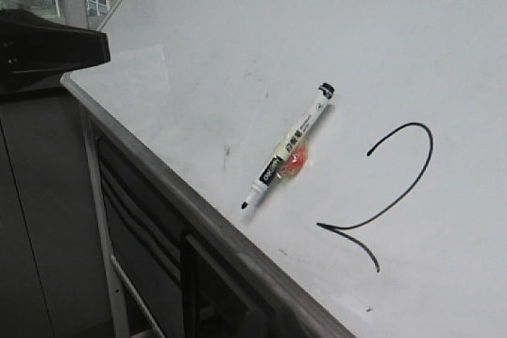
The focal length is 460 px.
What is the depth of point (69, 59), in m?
0.328
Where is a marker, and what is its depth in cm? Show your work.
Position in the image: (285, 146)
Opposite edges: (241, 208), (330, 86)
Size in pixels = sqrt((330 - 241)**2 + (208 - 86)**2) = 151 px
Actual size ~ 13.6 cm
Depth = focal length * actual size / size in pixels = 460 * 13.6 / 151 = 41.4 cm
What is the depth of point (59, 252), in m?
1.163
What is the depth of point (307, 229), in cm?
39.4
